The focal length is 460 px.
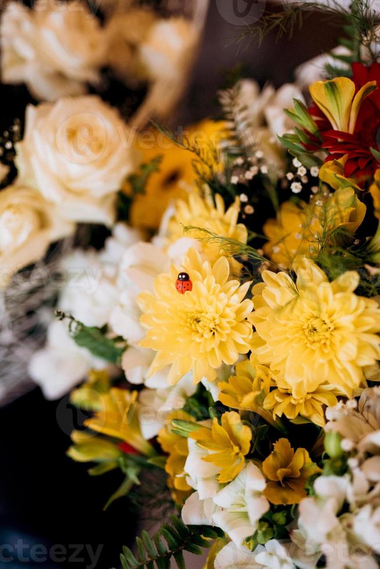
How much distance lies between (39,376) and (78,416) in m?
0.08

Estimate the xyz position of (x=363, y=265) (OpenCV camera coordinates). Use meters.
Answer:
(0.14, -0.01, 0.36)

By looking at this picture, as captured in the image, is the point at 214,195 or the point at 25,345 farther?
the point at 25,345

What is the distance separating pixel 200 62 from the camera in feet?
2.68

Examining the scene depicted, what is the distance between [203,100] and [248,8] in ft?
0.63

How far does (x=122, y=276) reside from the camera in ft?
1.60

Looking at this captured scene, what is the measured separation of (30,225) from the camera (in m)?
0.56

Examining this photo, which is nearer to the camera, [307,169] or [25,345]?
[307,169]

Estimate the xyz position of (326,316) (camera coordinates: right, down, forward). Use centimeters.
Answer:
(10, 2, 33)

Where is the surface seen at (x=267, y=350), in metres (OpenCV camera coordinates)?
(0.06, 0.05, 0.35)

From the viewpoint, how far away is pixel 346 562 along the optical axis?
11.2 inches

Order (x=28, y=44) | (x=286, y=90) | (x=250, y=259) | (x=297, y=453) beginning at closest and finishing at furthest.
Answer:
(x=297, y=453) → (x=250, y=259) → (x=286, y=90) → (x=28, y=44)

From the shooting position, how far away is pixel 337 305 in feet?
1.06

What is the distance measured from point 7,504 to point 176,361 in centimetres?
40

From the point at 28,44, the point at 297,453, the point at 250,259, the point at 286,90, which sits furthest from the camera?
the point at 28,44

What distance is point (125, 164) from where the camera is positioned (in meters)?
0.57

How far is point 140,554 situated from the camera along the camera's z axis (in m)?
0.38

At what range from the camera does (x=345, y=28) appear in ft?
1.59

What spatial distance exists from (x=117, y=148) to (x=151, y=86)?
0.70 ft

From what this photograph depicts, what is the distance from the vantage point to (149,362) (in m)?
0.46

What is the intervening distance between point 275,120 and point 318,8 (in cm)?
11

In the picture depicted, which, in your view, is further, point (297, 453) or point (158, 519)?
point (158, 519)

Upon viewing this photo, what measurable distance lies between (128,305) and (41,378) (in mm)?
267
